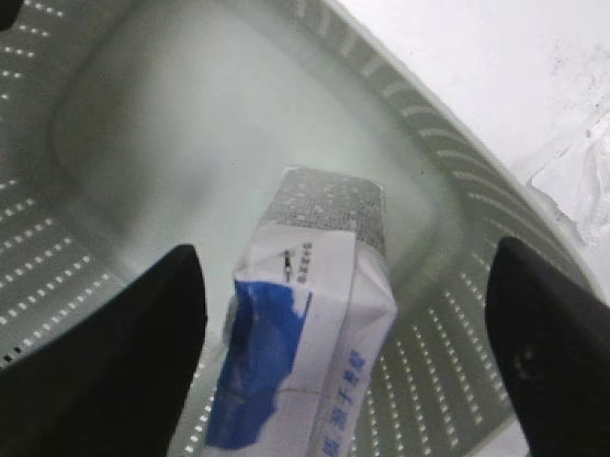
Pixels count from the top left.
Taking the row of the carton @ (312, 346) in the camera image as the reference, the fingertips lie above it.
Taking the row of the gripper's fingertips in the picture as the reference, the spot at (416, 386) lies below it.
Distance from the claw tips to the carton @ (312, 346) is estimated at 1.5 cm.
